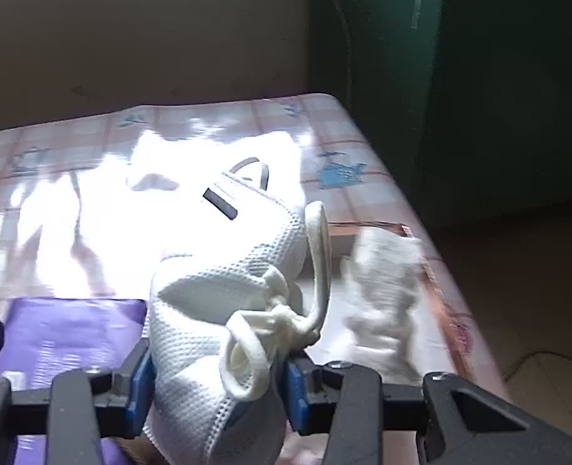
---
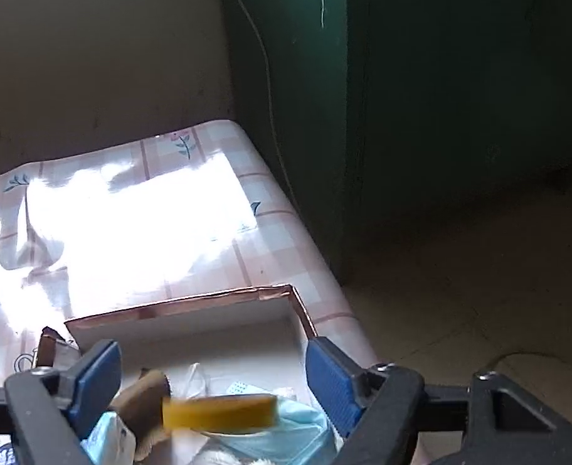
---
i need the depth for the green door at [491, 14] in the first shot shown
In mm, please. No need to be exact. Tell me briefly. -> I'd say 636 mm.
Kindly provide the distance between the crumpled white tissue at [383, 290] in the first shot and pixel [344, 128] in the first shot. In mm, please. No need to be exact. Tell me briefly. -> Best guess: 352 mm.
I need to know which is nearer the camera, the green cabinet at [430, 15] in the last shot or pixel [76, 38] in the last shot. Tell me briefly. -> Looks like the green cabinet at [430, 15] in the last shot.
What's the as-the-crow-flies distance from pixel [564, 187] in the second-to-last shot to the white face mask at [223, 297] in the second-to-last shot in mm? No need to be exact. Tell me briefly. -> Approximately 1095 mm.
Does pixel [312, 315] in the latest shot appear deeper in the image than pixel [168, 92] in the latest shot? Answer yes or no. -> no
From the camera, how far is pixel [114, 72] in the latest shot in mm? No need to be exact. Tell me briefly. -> Approximately 1021 mm.
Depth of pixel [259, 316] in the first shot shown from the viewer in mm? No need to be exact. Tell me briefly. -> Pixel [259, 316] in the first shot shown sits about 113 mm away.
